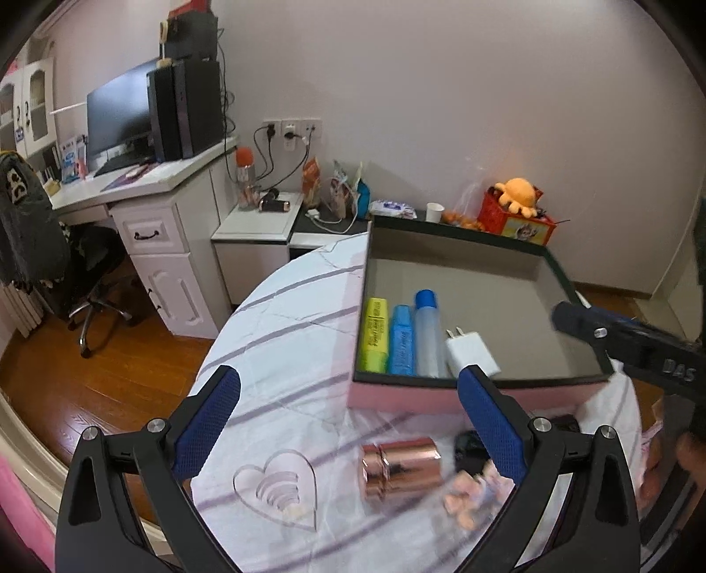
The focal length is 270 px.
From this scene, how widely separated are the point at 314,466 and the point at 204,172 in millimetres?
944

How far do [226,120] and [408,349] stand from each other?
1216 millimetres

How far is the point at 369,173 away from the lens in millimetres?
1105

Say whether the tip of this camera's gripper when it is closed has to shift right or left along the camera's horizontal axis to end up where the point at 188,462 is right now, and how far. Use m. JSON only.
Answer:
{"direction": "left", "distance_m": 0.047}

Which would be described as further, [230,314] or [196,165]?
[230,314]

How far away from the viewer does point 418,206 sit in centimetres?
119.1

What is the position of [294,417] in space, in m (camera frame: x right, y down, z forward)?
(-0.043, 0.105, 0.204)

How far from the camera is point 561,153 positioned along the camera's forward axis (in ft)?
2.98

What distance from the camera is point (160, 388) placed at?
886 mm

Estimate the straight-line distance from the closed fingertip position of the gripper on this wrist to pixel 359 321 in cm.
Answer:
9.1

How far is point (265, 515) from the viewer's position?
0.14 meters

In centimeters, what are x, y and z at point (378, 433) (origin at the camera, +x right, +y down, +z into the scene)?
(2.6, 11.8, 20.0)

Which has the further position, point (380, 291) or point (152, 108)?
point (152, 108)

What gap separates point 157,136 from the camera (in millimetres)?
658

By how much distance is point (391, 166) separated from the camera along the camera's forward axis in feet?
3.54

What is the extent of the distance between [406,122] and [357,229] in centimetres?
50.7

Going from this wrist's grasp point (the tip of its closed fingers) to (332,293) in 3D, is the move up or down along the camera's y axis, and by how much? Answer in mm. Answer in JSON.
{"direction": "up", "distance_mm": 31}

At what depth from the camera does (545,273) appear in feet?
1.09

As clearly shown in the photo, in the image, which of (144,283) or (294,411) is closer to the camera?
(294,411)

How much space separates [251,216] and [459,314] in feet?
3.06

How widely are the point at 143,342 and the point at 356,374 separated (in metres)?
1.32

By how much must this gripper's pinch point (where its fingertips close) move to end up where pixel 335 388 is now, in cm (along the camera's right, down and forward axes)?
(-1.0, 5.1, 9.8)

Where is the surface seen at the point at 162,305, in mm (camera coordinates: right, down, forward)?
(-757, 62, 934)

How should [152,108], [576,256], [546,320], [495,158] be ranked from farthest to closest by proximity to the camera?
[576,256], [495,158], [152,108], [546,320]

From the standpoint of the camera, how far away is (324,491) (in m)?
0.16

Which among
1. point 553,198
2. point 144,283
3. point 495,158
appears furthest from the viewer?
point 553,198

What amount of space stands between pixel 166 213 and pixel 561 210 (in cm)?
180.3
